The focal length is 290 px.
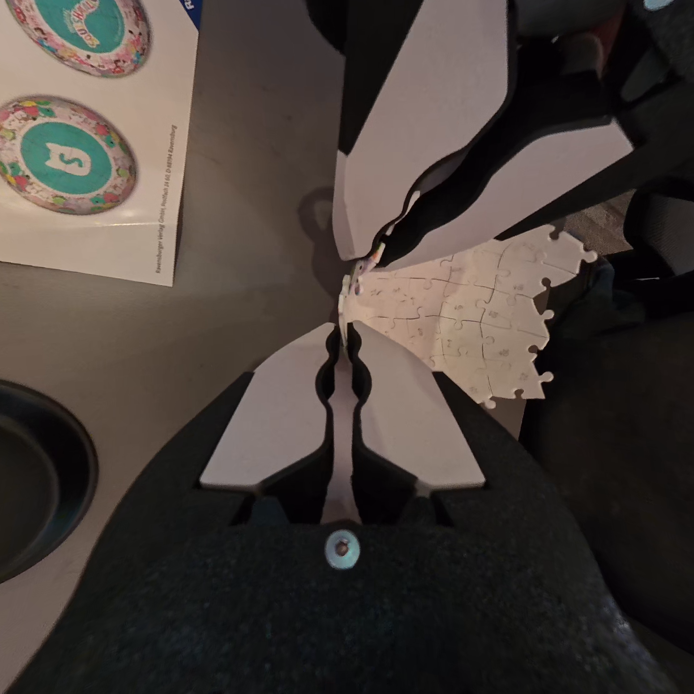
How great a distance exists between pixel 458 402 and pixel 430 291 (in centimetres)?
11.9

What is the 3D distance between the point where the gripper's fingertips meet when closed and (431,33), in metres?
0.102

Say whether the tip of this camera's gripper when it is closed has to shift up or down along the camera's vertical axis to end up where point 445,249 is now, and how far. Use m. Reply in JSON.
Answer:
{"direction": "up", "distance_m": 0.026}

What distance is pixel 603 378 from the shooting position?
0.295 metres

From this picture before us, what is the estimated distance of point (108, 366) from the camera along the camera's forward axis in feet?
0.437

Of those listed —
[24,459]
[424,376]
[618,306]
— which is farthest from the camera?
[618,306]

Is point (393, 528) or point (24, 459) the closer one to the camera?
point (393, 528)

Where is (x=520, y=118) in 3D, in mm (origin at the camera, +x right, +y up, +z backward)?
(43, 57, -73)

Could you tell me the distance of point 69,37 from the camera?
0.381 feet

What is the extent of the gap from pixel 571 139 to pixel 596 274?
17.61 inches

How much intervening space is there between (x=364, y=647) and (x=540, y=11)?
11.6 centimetres

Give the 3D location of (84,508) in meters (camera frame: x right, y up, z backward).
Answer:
(-0.119, -0.073, -0.132)

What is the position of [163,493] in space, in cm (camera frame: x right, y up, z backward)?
(-3.8, -3.1, -6.1)

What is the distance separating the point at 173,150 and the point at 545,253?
19.7 centimetres

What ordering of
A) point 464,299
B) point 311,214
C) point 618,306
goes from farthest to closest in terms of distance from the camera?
1. point 618,306
2. point 464,299
3. point 311,214

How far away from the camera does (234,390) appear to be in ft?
0.287

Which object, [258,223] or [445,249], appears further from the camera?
[258,223]

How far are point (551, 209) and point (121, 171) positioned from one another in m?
0.170

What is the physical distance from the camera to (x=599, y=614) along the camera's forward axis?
4.5 cm

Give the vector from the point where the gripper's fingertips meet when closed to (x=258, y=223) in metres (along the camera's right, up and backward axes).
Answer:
(-0.046, 0.056, -0.012)

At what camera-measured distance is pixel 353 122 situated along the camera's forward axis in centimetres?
7.2

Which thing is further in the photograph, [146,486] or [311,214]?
[311,214]

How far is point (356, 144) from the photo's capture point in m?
0.077

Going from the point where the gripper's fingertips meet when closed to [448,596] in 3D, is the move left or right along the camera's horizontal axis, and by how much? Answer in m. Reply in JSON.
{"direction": "right", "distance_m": 0.017}

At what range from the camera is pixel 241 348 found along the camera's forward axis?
158 mm

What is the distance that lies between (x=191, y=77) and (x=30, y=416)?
6.46 inches

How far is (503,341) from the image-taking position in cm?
18.1
